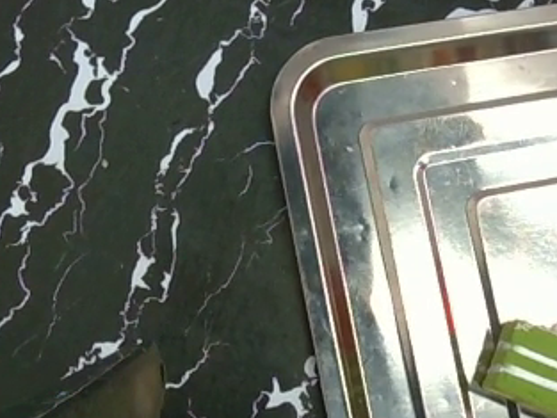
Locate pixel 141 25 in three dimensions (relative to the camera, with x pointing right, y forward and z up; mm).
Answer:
(-65, 360, 88)

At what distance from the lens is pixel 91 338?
32.9cm

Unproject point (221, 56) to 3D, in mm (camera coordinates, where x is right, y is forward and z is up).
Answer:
(-26, 355, 74)

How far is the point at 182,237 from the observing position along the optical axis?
0.337 meters

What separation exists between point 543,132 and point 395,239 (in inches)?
3.66

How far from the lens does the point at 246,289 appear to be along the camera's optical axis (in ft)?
1.084

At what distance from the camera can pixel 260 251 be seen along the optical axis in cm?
33.4

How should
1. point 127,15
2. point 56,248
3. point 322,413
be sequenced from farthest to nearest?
1. point 127,15
2. point 56,248
3. point 322,413

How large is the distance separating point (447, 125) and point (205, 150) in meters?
0.118

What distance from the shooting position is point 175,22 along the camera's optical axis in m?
0.360

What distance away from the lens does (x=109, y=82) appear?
1.165 feet

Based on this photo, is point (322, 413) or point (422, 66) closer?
point (322, 413)

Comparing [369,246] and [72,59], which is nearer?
[369,246]

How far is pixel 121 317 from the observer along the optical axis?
33.1cm

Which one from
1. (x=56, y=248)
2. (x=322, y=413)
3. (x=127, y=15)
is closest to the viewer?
(x=322, y=413)

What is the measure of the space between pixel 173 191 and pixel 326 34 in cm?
10.8

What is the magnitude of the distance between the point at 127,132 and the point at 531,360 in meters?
0.216

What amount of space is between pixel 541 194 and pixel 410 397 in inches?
4.67

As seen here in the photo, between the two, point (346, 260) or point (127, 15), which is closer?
point (346, 260)

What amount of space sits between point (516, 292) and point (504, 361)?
45 millimetres

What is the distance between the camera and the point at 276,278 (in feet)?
1.084

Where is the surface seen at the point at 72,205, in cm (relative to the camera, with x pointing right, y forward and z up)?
(-9.5, 34.3, 0.1)

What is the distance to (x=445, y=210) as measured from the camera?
33.3cm
